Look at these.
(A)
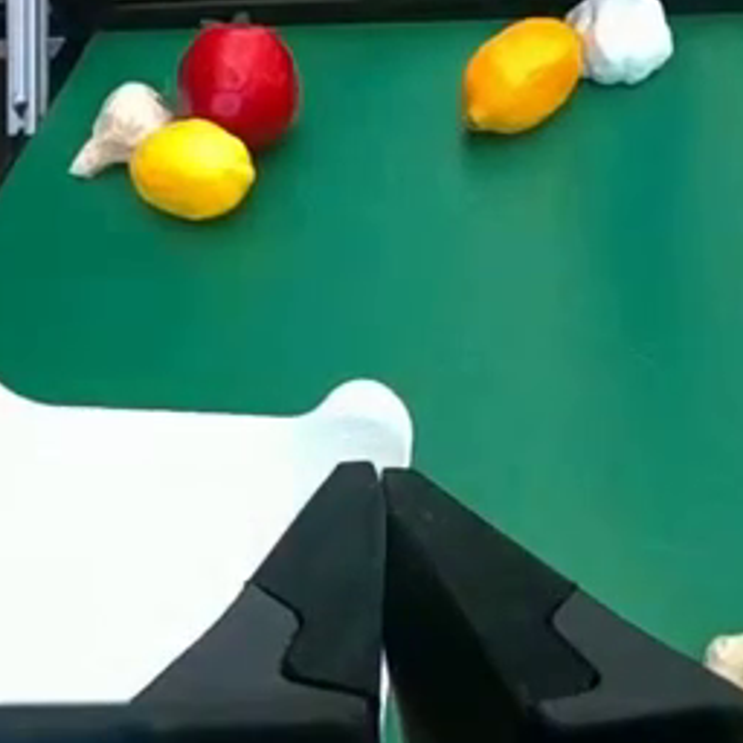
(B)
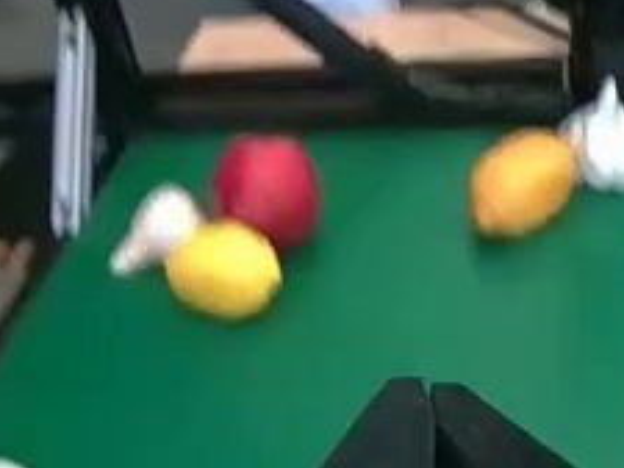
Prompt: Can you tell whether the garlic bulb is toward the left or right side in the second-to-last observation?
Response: Left.

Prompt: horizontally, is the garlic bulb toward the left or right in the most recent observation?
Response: Left.

